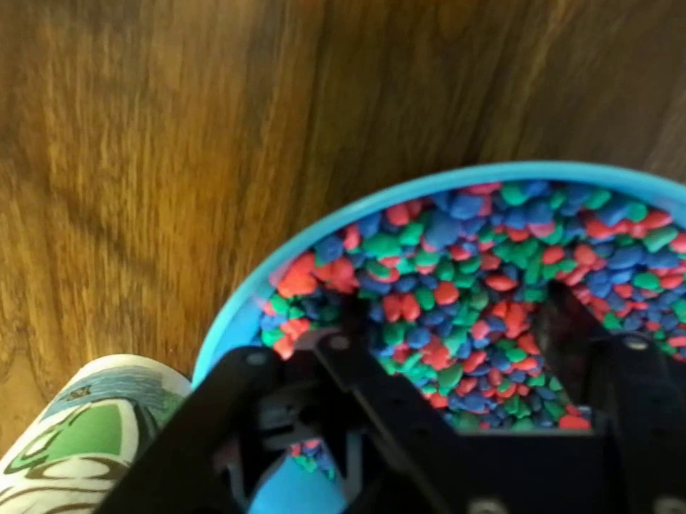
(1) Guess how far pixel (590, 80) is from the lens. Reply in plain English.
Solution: The depth of pixel (590, 80) is 162 millimetres.
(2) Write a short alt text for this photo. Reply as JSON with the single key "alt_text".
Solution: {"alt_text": "A black gripper over a blue round container of red, green and blue pebbles on a wooden surface"}
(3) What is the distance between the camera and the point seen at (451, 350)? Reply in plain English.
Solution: Relative to the camera, the point seen at (451, 350) sits at a depth of 169 millimetres.
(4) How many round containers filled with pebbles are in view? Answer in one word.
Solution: One
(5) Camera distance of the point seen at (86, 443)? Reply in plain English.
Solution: The image puts the point seen at (86, 443) at a depth of 184 millimetres.
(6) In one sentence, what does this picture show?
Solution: A black gripper reaches over a round blue container filled with colourful pebbles on a wooden surface, with a white, green and brown patterned object at the lower left.
